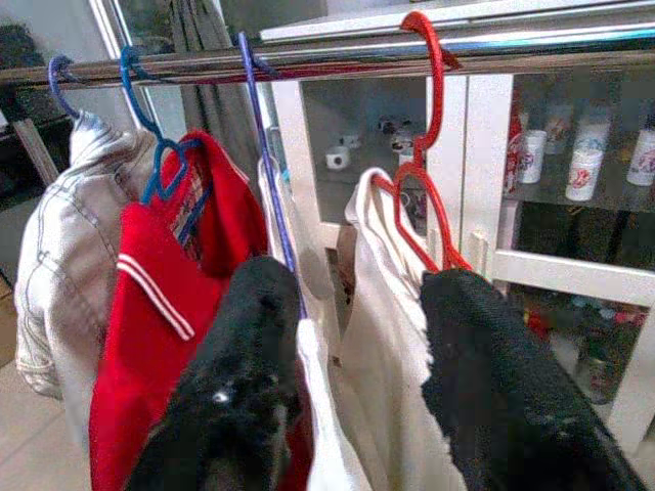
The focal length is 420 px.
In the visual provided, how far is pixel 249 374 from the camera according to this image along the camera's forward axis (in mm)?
63

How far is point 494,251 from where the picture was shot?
30.51 inches

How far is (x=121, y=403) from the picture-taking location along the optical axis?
263 millimetres

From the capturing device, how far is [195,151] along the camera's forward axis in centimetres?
41.5

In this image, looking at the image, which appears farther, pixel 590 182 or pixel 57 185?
pixel 590 182

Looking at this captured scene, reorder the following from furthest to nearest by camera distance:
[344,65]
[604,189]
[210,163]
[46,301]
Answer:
[604,189]
[210,163]
[46,301]
[344,65]

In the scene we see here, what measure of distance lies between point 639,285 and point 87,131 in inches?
32.18

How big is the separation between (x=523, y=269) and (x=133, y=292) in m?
0.71

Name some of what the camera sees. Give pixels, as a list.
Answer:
- red hanger (438, 97)
- cream garment (383, 338)

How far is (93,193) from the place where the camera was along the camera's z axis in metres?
0.36

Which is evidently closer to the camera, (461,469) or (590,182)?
(461,469)

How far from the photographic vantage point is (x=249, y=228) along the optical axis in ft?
1.53

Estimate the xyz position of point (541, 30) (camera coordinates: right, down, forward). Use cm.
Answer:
(7.7, -7.7, 15.0)

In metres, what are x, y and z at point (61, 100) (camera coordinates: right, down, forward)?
(-0.227, -0.120, 0.351)

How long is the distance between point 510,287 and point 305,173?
0.48 m

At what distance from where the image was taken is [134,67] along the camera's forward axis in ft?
0.96

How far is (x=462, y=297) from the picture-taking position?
8.1 cm

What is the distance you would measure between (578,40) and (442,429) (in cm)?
14.1
